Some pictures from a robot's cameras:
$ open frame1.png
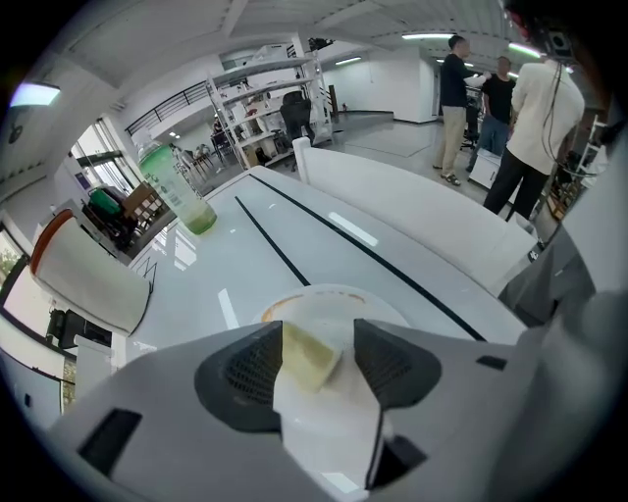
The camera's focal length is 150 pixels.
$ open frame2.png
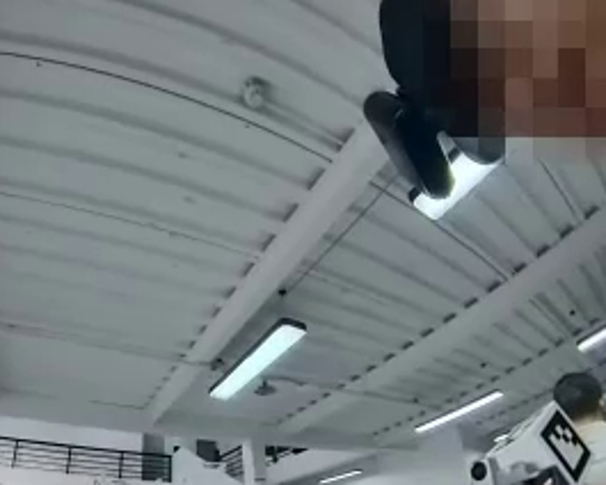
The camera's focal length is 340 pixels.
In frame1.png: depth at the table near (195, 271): 0.20 metres
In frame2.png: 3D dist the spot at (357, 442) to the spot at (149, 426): 3.48 metres
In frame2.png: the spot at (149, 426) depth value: 3.39 metres
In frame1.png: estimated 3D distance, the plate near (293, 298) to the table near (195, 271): 0.19 metres
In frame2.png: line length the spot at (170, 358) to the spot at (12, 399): 2.07 metres
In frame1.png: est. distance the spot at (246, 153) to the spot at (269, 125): 0.73 metres
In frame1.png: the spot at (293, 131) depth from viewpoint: 1.86 metres
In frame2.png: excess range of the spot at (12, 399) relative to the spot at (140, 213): 0.75 metres
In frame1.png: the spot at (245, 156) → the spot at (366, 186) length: 2.80 metres
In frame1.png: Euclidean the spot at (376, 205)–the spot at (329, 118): 3.65 metres
